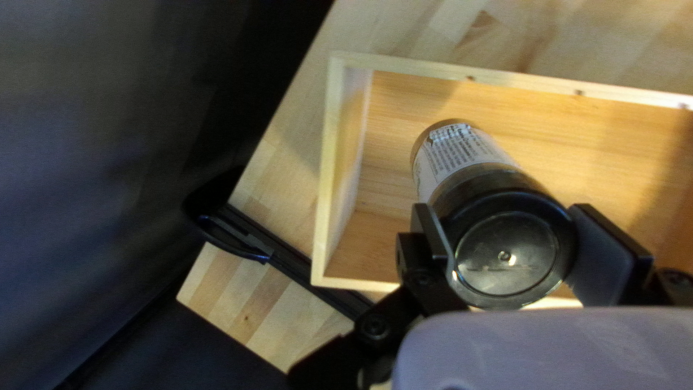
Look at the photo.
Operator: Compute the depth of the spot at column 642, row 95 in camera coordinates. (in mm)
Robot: Approximately 210 mm.
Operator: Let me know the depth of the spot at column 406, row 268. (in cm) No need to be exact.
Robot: Approximately 12 cm.
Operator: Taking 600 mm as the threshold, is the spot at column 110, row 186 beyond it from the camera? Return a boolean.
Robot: False
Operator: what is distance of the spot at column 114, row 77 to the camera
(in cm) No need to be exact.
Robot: Approximately 35 cm.
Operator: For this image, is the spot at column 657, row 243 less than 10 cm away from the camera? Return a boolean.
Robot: False
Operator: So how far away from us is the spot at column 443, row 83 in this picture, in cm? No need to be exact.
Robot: Approximately 30 cm.
